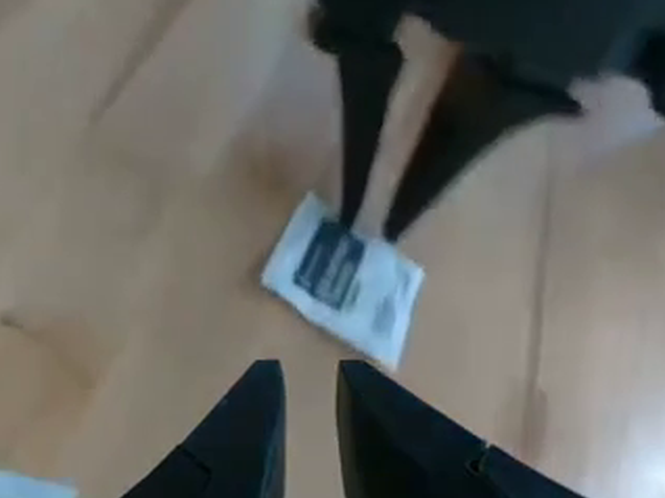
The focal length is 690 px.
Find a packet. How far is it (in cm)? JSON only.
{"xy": [341, 283], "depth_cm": 24.5}
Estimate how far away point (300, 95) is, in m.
0.282
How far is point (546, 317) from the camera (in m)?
0.282
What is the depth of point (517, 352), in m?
0.266
